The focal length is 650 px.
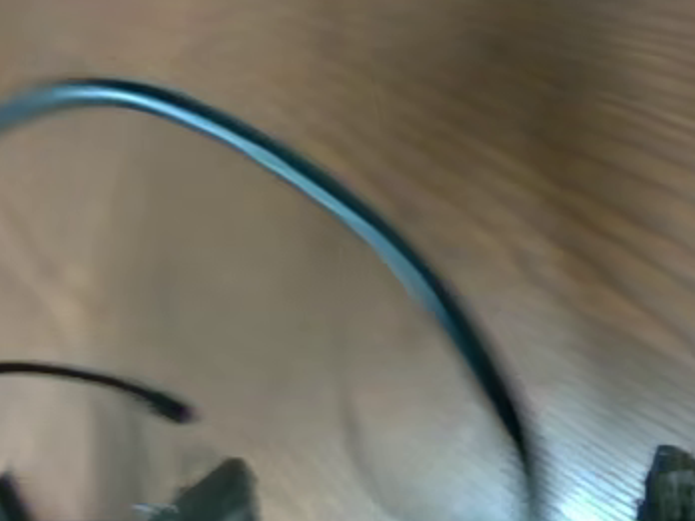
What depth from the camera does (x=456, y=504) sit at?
0.30 metres

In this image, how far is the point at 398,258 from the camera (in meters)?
0.35

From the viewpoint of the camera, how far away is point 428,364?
32.8cm

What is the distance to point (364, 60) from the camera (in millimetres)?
397

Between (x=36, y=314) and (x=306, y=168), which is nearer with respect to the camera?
(x=306, y=168)

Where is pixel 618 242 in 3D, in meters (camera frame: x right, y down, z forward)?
(0.117, -0.008, 0.268)

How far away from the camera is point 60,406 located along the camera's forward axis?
0.59 metres

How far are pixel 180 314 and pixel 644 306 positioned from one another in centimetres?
33.6

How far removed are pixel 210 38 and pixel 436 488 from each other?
38.1 centimetres

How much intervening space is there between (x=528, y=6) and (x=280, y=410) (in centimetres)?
26.7

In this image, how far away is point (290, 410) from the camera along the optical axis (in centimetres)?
39.2

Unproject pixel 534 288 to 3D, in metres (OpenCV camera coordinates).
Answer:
(0.087, 0.013, 0.293)

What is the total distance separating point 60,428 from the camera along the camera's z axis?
58.6 cm

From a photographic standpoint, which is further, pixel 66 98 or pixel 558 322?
pixel 66 98

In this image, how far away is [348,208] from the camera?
1.263 ft

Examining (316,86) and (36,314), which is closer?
(316,86)

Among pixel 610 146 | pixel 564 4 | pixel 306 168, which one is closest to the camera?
pixel 610 146

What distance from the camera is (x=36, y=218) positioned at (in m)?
0.69

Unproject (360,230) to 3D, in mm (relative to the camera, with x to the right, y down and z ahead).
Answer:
(9, -17, 376)

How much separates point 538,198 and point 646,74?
0.07 m

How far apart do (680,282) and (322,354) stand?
8.05 inches

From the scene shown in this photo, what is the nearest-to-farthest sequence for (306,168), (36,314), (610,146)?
(610,146)
(306,168)
(36,314)

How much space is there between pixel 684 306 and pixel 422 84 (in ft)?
0.62
